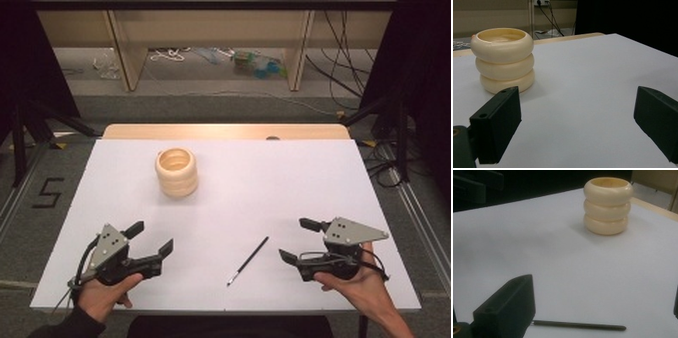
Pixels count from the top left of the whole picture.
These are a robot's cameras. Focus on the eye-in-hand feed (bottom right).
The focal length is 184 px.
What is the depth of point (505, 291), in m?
0.080
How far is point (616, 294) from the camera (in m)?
0.272
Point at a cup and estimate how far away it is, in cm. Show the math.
Pixel: (608, 205)
Endpoints: (584, 206), (630, 206)
Size in the image = 630 - 584 = 46 px
True size ~ 9.4 cm
Depth = focal length * true size / size in the image = 184 * 9.4 / 46 = 37.6 cm
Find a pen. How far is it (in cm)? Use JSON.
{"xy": [577, 324], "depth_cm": 22.7}
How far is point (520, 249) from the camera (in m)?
0.353
